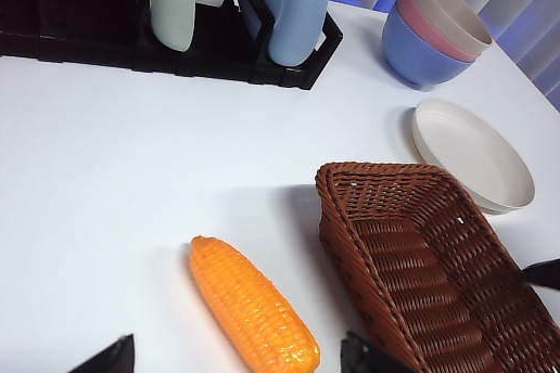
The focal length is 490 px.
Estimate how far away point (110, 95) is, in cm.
48.1
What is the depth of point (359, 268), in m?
0.39
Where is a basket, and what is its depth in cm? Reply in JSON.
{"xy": [442, 298], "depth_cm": 48.0}
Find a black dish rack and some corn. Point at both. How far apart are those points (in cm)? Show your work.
Black dish rack: at (92, 27), depth ≈ 49.5 cm
Corn: at (256, 316), depth ≈ 34.4 cm
Gap in the image plane ≈ 31.3 cm
Depth gap = 49.5 − 34.4 = 15.1 cm
Distance = √(gap in the image plane² + depth gap²) = √(31.3² + 15.1²) = 34.8 cm
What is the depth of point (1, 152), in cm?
39.3
